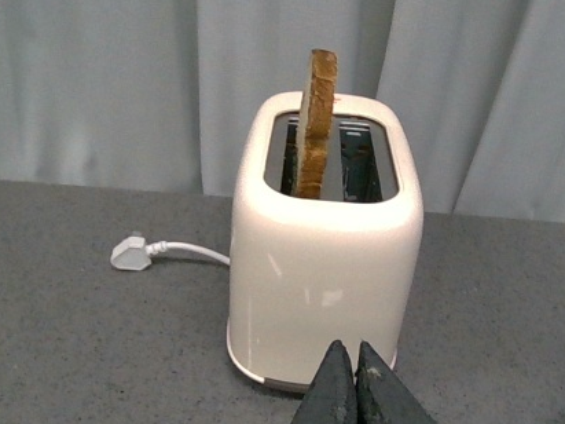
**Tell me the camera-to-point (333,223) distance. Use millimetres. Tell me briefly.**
Around 337 millimetres.

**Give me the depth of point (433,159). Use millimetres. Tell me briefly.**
It's roughly 639 millimetres from the lens.

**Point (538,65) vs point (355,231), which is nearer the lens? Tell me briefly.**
Point (355,231) is closer to the camera.

